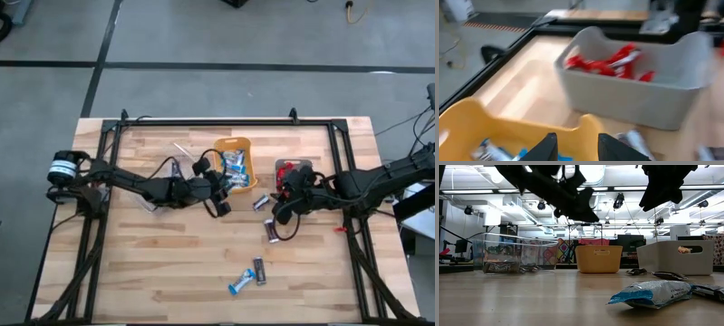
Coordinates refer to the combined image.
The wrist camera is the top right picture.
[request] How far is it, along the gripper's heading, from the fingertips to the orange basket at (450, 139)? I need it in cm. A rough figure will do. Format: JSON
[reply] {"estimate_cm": 14}
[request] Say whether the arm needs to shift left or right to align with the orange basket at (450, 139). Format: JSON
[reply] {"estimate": "left"}
